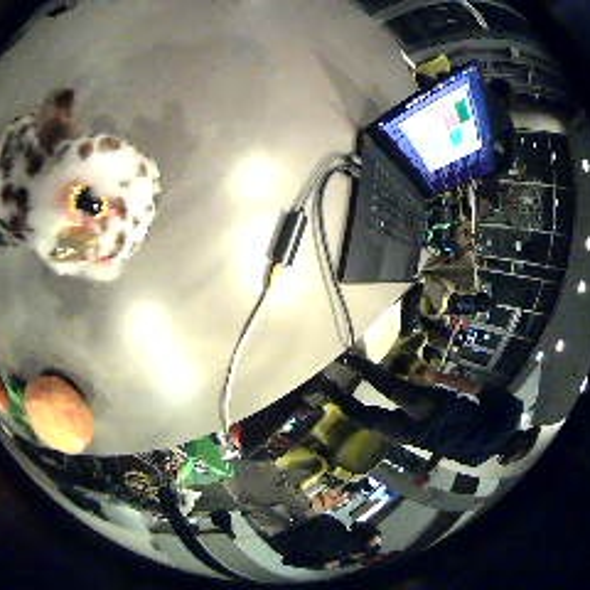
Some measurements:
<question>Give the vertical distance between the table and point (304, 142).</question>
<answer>About 0.0 cm</answer>
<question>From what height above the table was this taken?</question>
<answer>About 17.9 cm</answer>
